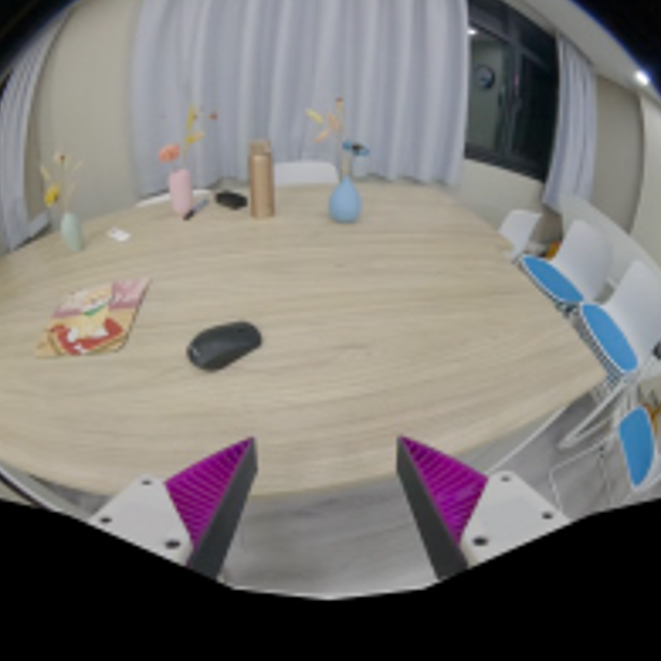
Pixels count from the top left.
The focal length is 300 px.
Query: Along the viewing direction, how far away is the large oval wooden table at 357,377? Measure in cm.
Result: 39.2 centimetres
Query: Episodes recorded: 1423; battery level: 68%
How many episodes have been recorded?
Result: 1423 episodes have been recorded.
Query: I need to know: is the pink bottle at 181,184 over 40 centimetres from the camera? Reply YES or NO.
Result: YES
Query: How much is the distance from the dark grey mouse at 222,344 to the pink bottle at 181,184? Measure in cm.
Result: 60.9 centimetres
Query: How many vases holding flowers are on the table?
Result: Three
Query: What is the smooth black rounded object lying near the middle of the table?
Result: A computer mouse
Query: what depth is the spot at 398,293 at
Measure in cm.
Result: 54.0 centimetres
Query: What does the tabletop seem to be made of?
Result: Light wood
